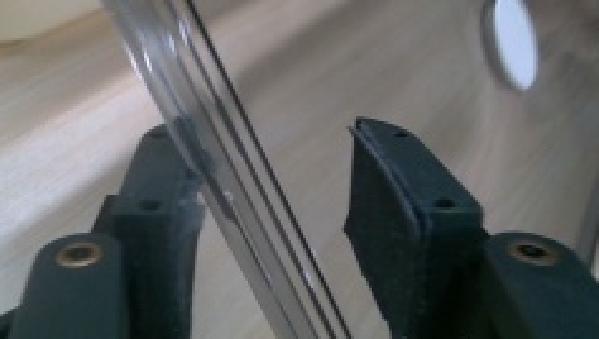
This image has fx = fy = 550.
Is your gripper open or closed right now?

My gripper is open, with a clear gap between its two dark fingers.

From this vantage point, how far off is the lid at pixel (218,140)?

91 millimetres

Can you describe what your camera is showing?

Two dark gripper fingers reach over a light wood-like surface, with a long, shiny, transparent object running diagonally between them and a round white object in the background.

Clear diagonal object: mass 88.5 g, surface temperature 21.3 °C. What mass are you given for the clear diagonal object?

88.5 g

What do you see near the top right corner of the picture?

There is a round, flat white object there that looks like a lid or disc.

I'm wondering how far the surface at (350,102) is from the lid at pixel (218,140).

143 millimetres

